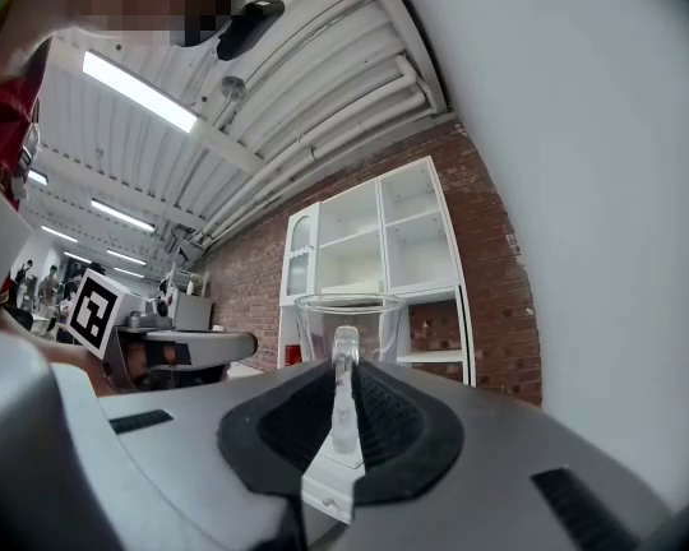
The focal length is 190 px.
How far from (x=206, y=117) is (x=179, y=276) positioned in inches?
95.27

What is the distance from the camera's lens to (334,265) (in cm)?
120.0

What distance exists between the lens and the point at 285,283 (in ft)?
3.913

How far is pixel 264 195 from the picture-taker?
1.977m

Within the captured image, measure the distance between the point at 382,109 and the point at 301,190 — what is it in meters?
1.176

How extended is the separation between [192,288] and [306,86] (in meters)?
2.927

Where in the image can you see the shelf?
(377, 257)

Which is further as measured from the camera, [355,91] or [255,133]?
[255,133]

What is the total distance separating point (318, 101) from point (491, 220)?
5.483 feet

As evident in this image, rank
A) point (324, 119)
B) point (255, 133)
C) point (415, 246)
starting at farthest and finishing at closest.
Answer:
point (255, 133), point (324, 119), point (415, 246)

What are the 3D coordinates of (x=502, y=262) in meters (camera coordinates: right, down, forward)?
(0.780, -0.057, 0.795)

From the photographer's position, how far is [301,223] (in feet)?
4.125

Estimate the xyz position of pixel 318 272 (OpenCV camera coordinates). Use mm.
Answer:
(-147, -17, 1078)

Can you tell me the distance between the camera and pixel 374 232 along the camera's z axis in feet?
3.060

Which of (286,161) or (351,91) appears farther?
(286,161)

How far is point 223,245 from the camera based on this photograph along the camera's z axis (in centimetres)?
308.2

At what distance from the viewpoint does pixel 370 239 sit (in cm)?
99.5

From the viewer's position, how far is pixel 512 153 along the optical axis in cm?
52.0
